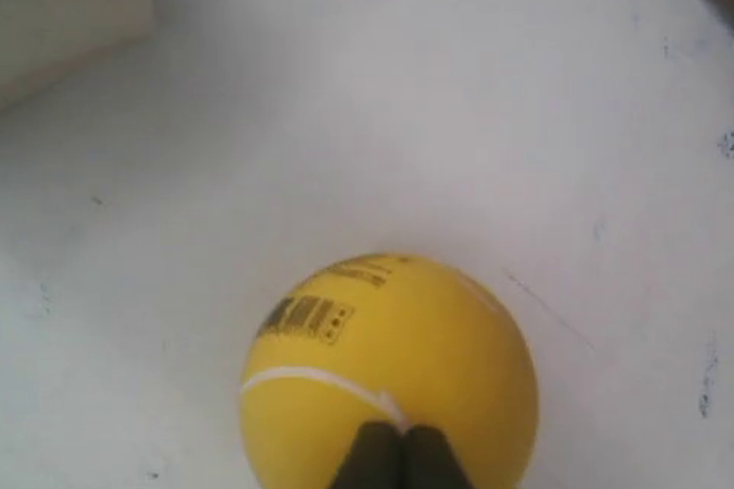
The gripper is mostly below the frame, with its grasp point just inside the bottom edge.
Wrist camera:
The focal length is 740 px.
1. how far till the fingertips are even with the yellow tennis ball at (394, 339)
It's 0.6 inches.
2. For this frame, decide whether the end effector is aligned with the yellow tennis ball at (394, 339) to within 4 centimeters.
Yes.
